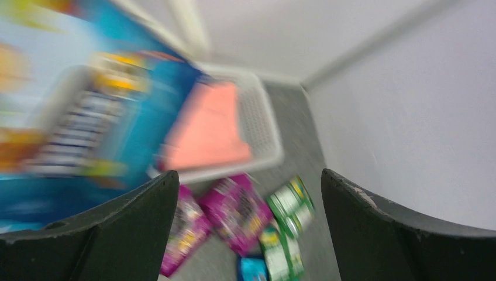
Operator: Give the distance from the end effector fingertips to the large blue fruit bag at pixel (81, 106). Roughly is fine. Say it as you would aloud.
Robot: five inches
